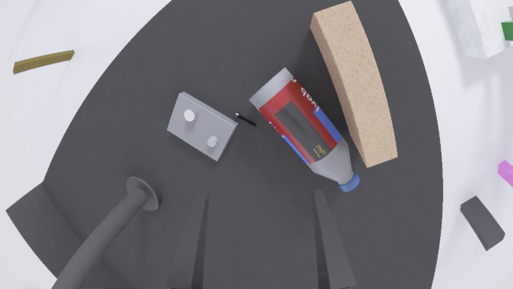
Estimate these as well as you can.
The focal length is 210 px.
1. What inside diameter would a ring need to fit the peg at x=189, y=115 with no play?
about 0.7 in
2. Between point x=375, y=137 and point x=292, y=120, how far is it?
about 3.5 in
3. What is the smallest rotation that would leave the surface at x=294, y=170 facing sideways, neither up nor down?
about 90°
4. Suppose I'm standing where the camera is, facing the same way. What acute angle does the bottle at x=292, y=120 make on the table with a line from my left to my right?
about 46°
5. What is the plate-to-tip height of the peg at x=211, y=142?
about 0.4 in
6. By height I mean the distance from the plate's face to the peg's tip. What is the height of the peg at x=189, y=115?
about 0.5 in
